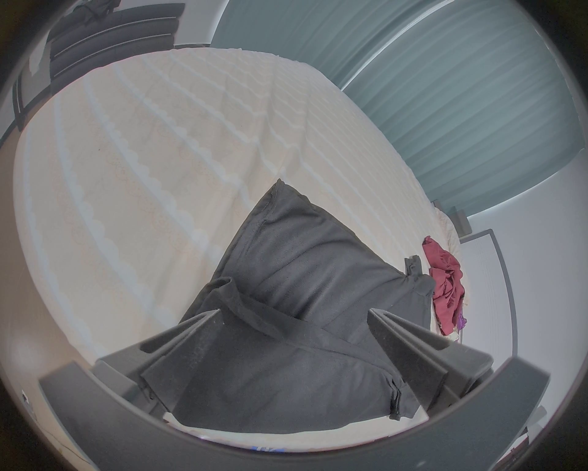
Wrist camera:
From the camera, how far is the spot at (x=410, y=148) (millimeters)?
I'd estimate 1120 mm.
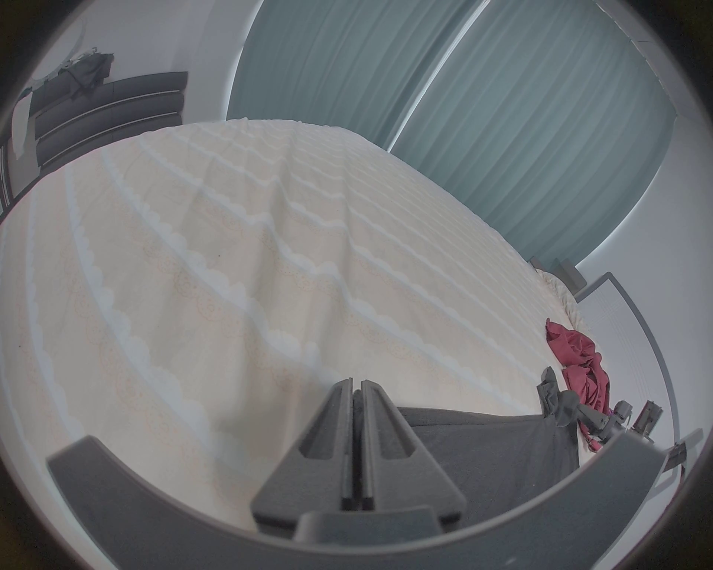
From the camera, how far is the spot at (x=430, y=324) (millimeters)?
I'd estimate 211 mm.
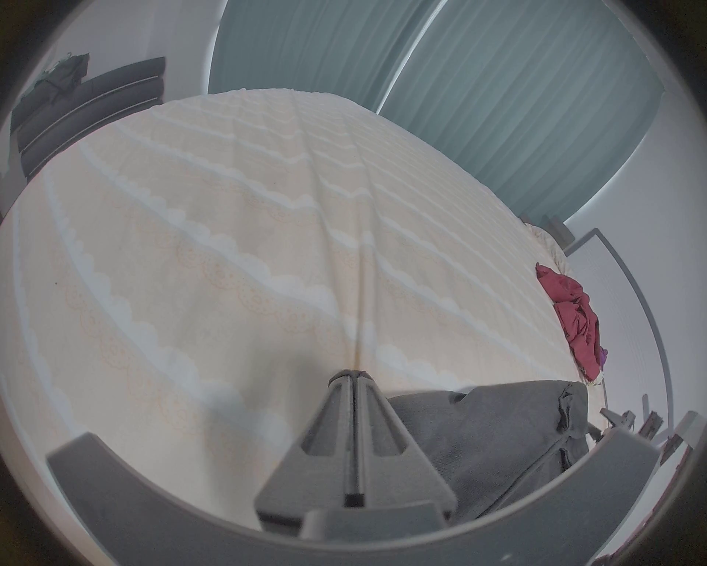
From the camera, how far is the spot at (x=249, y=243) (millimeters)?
I'd estimate 132 mm.
